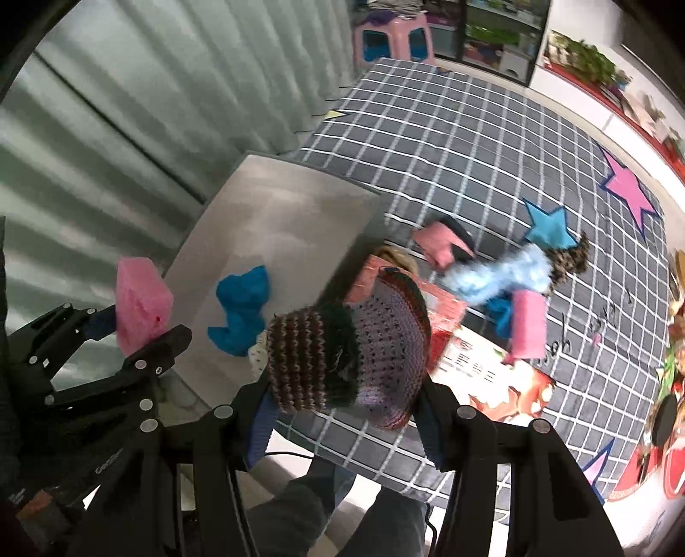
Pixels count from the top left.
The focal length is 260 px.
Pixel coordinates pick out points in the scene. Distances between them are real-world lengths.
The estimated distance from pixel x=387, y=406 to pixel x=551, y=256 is 12.1 inches.
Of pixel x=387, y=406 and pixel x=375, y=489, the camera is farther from pixel x=375, y=489.
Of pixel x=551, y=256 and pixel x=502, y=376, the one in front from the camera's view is pixel x=502, y=376.
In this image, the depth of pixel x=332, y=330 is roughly 3.8 inches.
